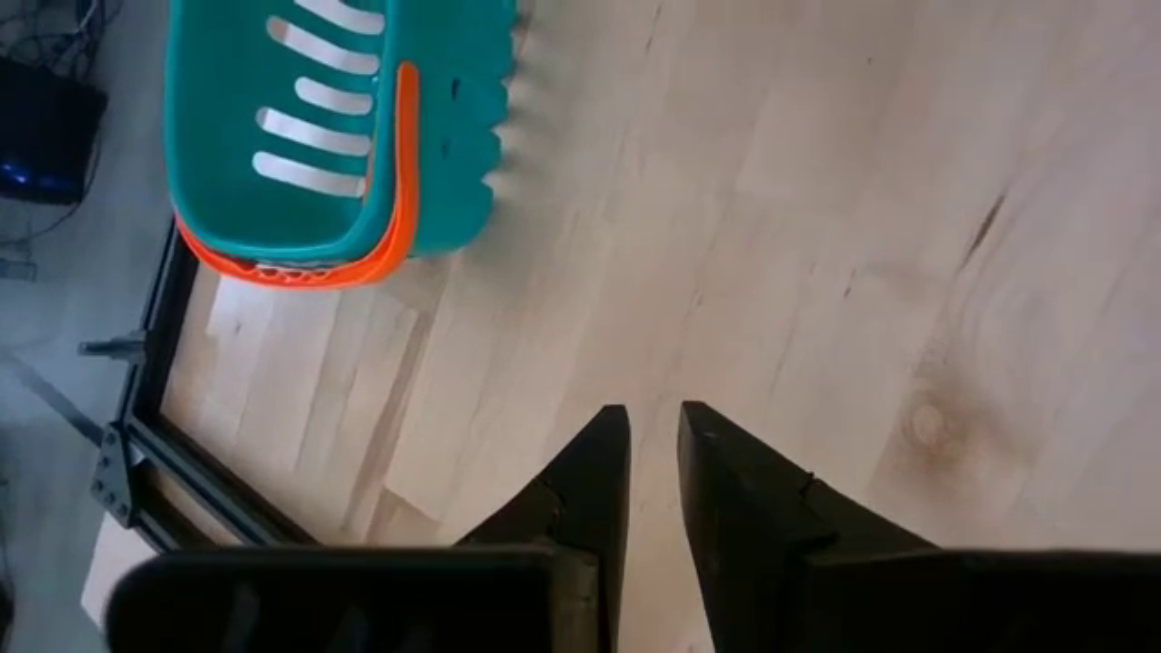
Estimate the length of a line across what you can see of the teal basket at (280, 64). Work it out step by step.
True size ≈ 16.3 cm
Edge pixels: (165, 133), (494, 133)
Size in pixels = 494 − 165 = 329 px
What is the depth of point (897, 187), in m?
0.23
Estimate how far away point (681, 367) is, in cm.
27.1
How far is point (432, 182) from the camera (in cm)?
27.6
